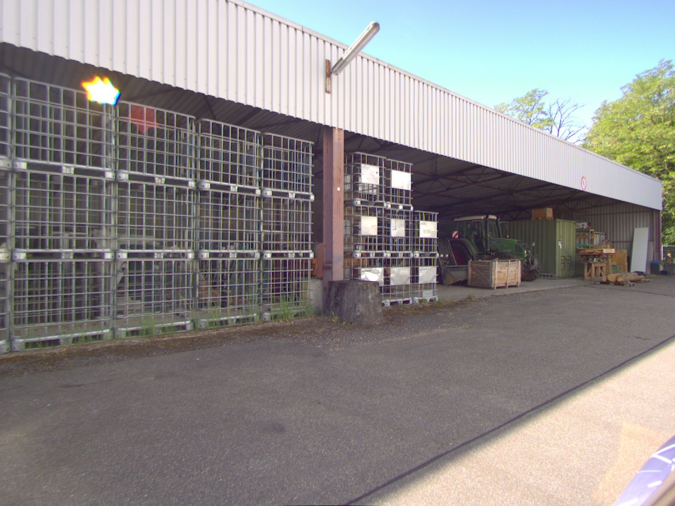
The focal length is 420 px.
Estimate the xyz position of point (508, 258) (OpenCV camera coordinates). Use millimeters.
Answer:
(6198, 188, 15287)

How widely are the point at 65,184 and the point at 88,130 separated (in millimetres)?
1080

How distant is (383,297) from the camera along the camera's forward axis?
10.2 meters

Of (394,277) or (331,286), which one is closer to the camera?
(331,286)

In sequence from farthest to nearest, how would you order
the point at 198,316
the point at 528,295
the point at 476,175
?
1. the point at 476,175
2. the point at 528,295
3. the point at 198,316

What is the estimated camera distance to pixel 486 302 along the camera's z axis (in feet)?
36.9

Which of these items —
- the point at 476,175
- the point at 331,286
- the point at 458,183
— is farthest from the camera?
the point at 458,183

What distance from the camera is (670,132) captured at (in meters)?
33.4

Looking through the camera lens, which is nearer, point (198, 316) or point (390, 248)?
point (198, 316)

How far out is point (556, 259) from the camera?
20769 millimetres

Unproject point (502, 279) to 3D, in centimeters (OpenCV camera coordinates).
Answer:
(587, 90, 1503)

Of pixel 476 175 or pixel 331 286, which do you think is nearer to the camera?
pixel 331 286

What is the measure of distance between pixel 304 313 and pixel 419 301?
11.9 feet

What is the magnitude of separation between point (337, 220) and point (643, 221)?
2663cm

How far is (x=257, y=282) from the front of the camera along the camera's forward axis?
9340 mm

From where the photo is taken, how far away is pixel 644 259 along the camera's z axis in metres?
26.5

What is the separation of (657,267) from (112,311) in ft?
97.5

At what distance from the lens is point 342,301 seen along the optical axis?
8.18 m

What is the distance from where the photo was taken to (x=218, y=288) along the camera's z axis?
27.3 ft

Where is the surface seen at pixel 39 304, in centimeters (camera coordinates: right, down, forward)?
(-474, 79, 655)

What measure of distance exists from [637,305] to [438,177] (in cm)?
1132

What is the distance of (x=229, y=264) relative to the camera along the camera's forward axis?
8.93m

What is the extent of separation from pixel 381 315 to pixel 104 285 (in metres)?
4.87
